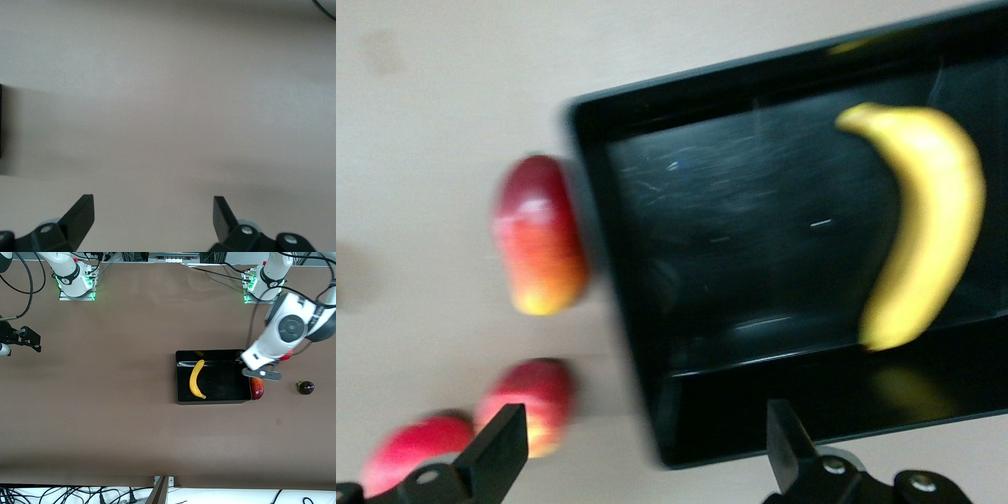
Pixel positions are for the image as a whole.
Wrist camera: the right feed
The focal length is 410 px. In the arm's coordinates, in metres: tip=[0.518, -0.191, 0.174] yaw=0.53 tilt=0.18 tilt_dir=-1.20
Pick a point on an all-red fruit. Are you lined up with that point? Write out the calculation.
All-red fruit: pixel (415, 455)
Where the gripper would land: (669, 274)
Offset right in the image ≈ -0.204 m
Offset up in the image ≈ -0.132 m
Image right, in the arm's axes = (cos(yaw), sin(yaw)) = (cos(0.53), sin(0.53)) = (0.863, 0.506)
Image up, in the arm's axes = (-sin(yaw), cos(yaw)) = (-0.506, 0.863)
Move = offset right * image right + offset up * image up = -0.204 * (0.863, 0.506) + (-0.132) * (-0.506, 0.863) = (-0.109, -0.217) m
Target = tip + move = (0.518, -0.191) + (-0.109, -0.217) = (0.409, -0.408) m
Length of the move = sqrt((-0.109)^2 + (-0.217)^2) = 0.243 m
Lined up (within 0.02 m)? 0.243 >= 0.02, so no
